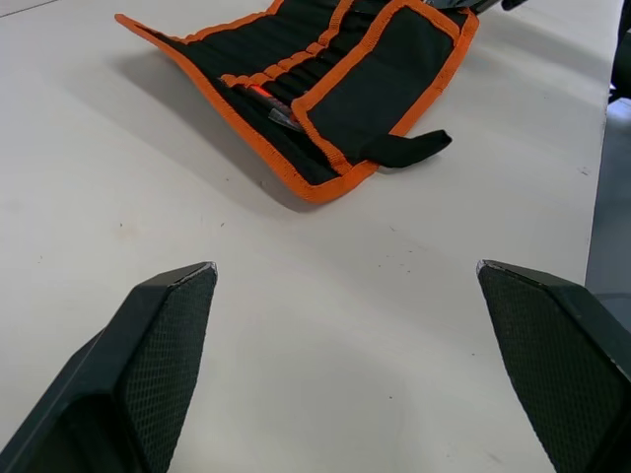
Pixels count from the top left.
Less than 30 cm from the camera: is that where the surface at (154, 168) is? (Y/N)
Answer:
Y.
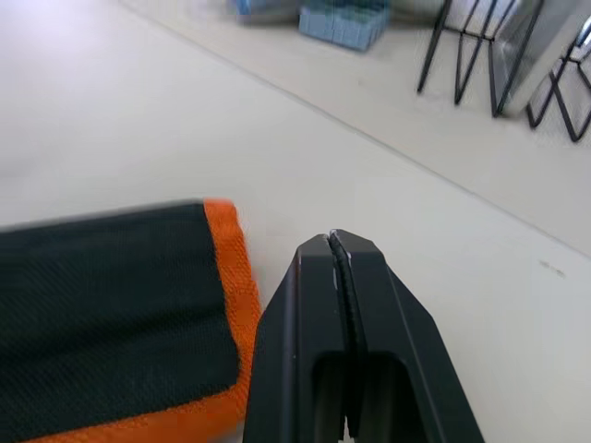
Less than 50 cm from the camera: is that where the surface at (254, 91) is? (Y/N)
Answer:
Y.
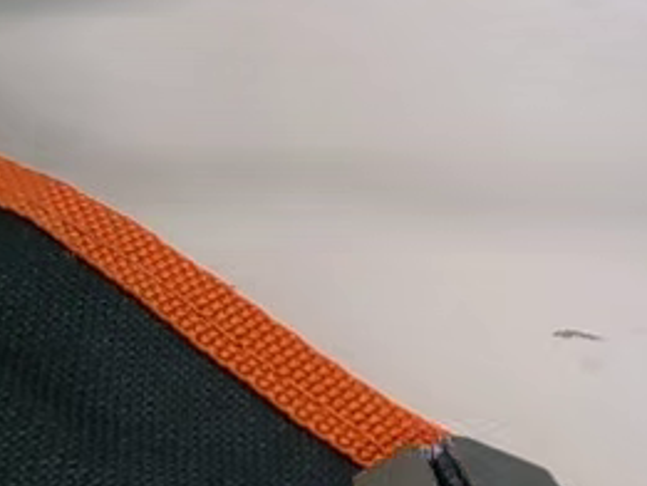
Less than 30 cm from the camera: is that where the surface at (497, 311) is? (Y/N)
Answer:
Y.
